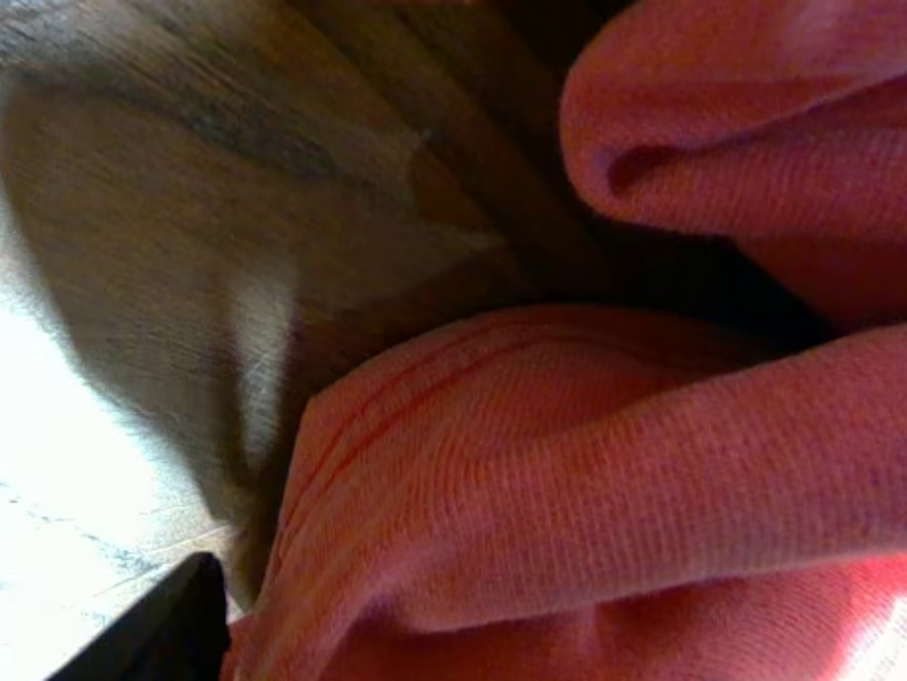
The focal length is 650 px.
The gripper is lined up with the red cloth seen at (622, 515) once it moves 2 cm to the right and 4 cm up.
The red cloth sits 6 cm from the camera.
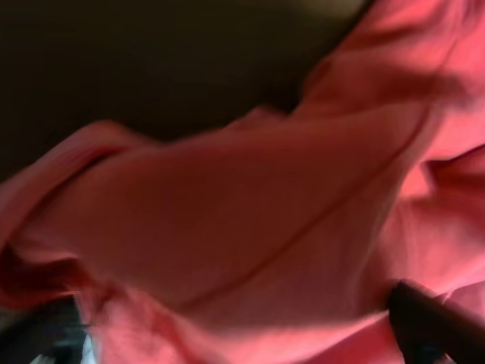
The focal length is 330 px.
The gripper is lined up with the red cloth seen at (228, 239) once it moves 0 cm to the left and 2 cm up.
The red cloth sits 9 cm from the camera.
